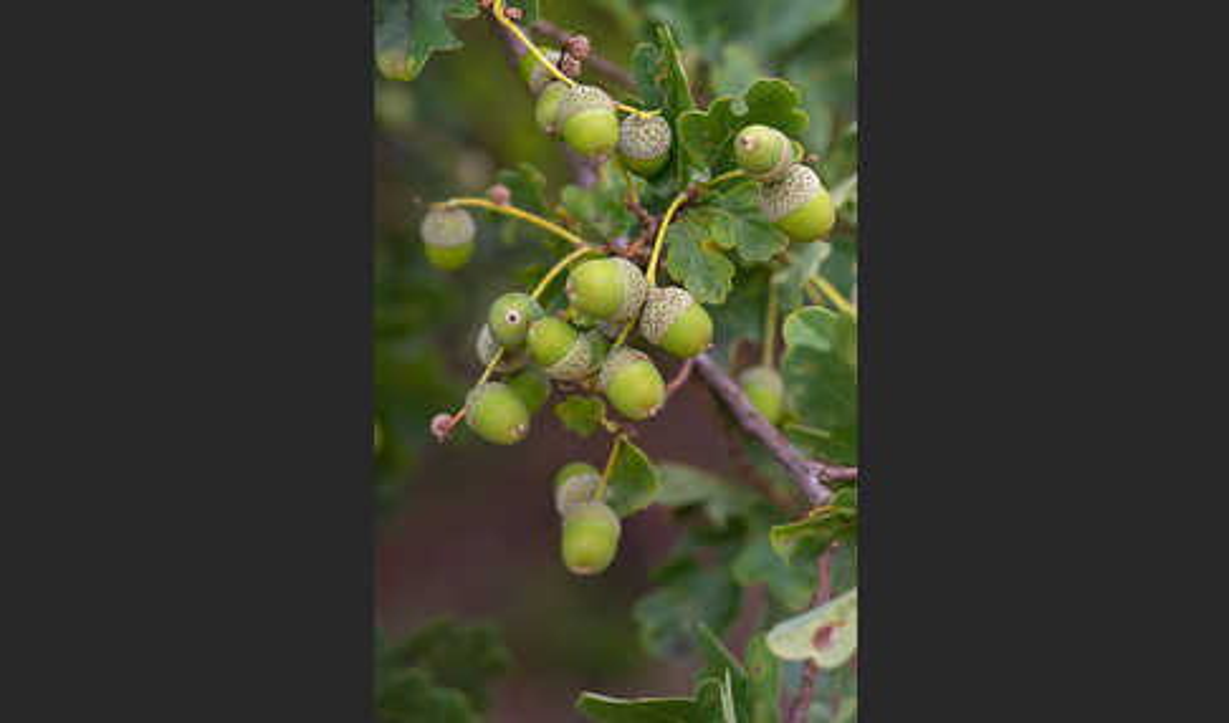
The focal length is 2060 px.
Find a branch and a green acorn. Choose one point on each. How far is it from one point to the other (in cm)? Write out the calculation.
Branch: pixel (772, 436), depth: about 63.9 cm
Green acorn: pixel (608, 289), depth: about 56.1 cm
Difference across the image: about 6.6 cm
Depth difference = 63.9 - 56.1 = 7.8 cm
Total distance = sqrt(difference across the image^2 + depth difference^2) = sqrt(6.6^2 + 7.8^2) = 10.2 cm
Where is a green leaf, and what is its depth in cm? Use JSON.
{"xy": [823, 382], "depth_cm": 62.7}
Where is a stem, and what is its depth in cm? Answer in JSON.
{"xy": [514, 213], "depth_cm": 62.5}
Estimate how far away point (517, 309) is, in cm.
58.1
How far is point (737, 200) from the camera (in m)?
0.595
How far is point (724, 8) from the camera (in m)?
0.778
